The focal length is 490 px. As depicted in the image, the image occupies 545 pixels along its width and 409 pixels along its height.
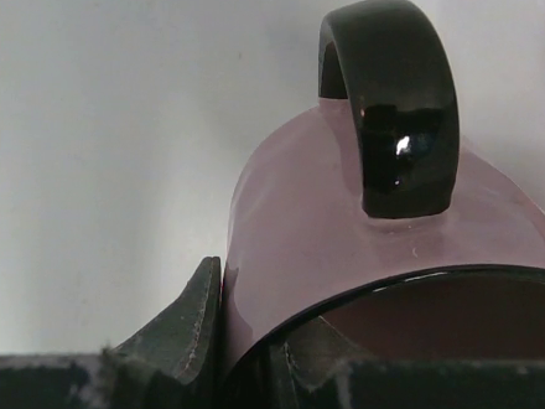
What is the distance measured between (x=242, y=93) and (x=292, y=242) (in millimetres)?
126

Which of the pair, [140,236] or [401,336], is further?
[140,236]

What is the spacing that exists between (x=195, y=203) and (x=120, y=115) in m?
0.05

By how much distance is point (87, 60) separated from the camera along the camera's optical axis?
7.88 inches

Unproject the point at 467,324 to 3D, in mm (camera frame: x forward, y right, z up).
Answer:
(141, 56, -34)

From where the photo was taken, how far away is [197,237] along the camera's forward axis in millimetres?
230

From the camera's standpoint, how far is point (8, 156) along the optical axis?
0.21m

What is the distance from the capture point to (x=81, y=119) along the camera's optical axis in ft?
0.68

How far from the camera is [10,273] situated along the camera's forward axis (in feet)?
0.73

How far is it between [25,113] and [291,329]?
17.0 cm

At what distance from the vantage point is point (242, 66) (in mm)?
210

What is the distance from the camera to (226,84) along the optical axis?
0.21 meters

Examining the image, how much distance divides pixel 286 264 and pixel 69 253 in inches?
6.33

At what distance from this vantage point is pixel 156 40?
202mm

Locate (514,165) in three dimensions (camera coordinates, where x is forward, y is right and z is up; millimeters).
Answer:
(241, 117, 19)

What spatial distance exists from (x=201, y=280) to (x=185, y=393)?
6.3cm

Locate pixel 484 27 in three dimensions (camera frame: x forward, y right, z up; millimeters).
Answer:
(219, 93, 78)

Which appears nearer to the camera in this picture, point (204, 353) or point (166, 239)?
point (204, 353)

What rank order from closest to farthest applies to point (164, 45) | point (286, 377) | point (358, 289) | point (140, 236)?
point (286, 377) → point (358, 289) → point (164, 45) → point (140, 236)

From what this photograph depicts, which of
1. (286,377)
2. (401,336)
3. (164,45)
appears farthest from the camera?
(164,45)

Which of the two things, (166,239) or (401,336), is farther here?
(166,239)

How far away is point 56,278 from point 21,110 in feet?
0.26

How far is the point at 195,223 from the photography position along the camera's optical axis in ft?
0.75
